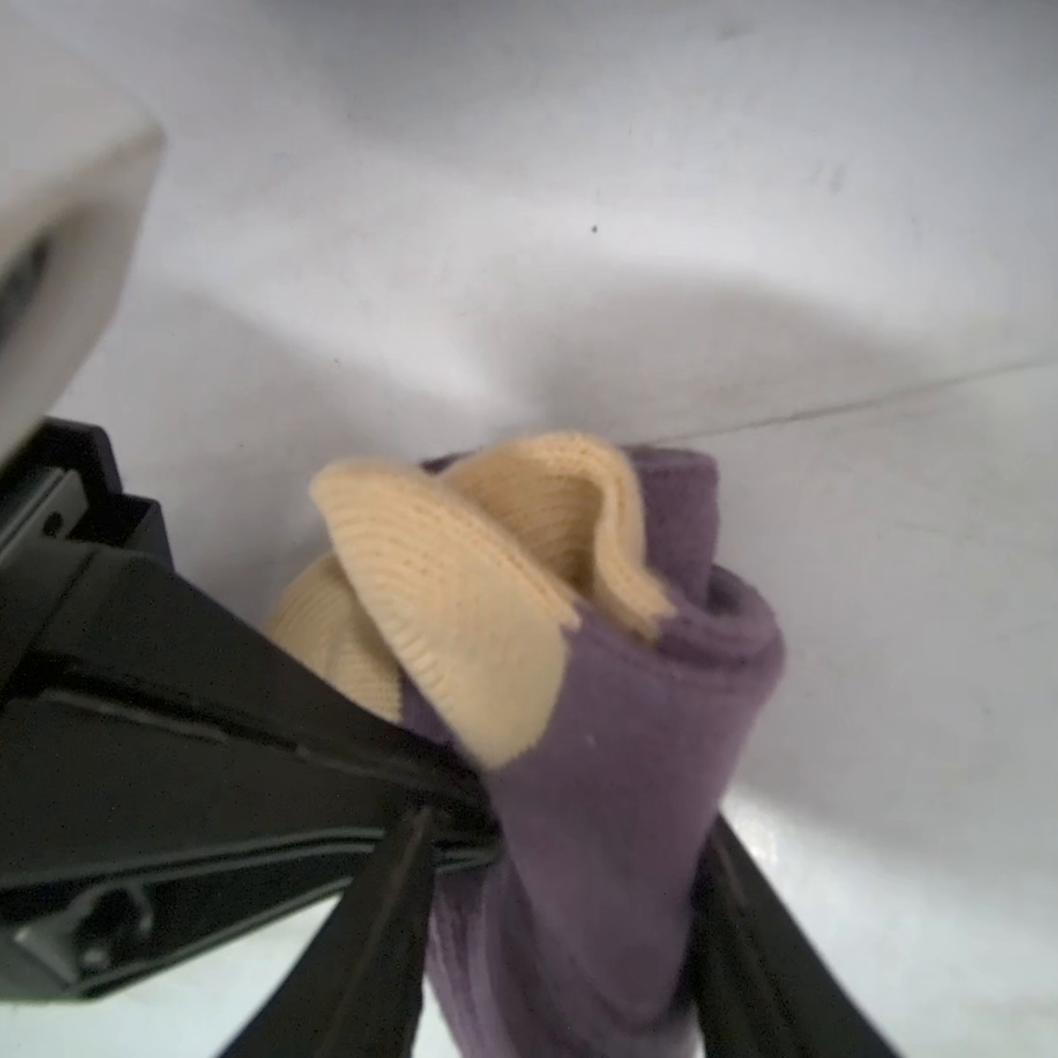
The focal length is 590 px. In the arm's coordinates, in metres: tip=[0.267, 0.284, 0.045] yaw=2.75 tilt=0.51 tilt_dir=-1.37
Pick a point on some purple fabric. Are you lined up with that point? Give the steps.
Purple fabric: pixel (609, 812)
Going straight down, the gripper lands at: (544, 838)
Offset right in the image ≈ 0.013 m
Offset up in the image ≈ 0.013 m
Image right, in the arm's axes = (cos(yaw), sin(yaw)) = (cos(2.75), sin(2.75)) = (-0.924, 0.382)
Image up, in the arm's axes = (-sin(yaw), cos(yaw)) = (-0.382, -0.924)
Move = offset right × image right + offset up × image up = 0.013 × (-0.924, 0.382) + 0.013 × (-0.382, -0.924) = (-0.017, -0.007) m
Target = tip + move = (0.267, 0.284) + (-0.017, -0.007) = (0.250, 0.277) m
Length of the move = √((-0.017)² + (-0.007)²) = 0.018 m
Lined up (within 0.02 m)? 0.018 < 0.02, so yes
